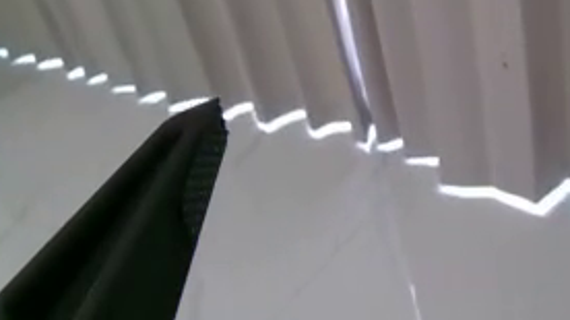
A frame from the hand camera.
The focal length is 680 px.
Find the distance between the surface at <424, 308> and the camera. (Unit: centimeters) Around 132.1 cm.
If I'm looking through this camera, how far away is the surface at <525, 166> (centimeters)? Around 137.6 cm.
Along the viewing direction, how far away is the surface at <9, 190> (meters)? Around 2.076 m.
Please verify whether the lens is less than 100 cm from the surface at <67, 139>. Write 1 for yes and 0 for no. 0
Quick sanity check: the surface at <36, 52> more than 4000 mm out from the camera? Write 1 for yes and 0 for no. 0
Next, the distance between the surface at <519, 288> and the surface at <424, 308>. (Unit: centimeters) Around 19.5 cm.
